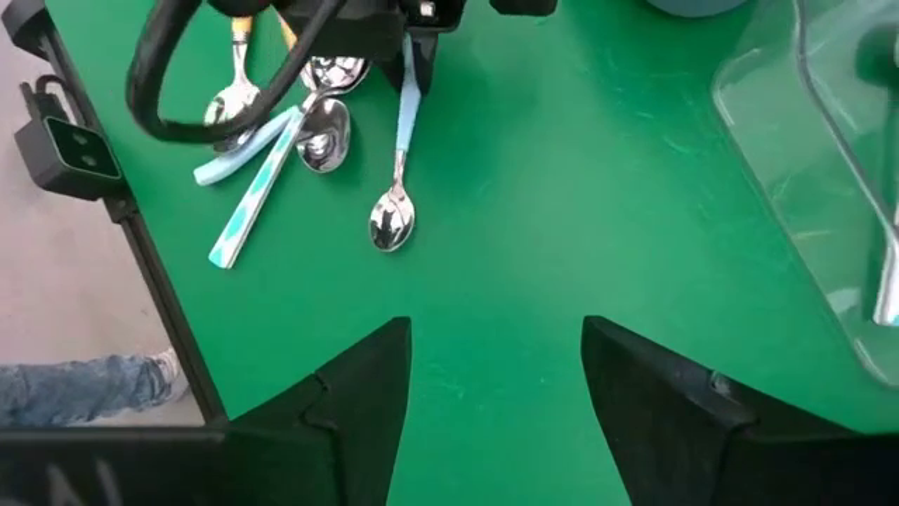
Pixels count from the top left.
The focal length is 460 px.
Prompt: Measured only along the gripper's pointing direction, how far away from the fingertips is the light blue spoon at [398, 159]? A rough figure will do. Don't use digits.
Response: twenty-one centimetres

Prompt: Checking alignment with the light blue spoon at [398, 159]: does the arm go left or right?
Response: left

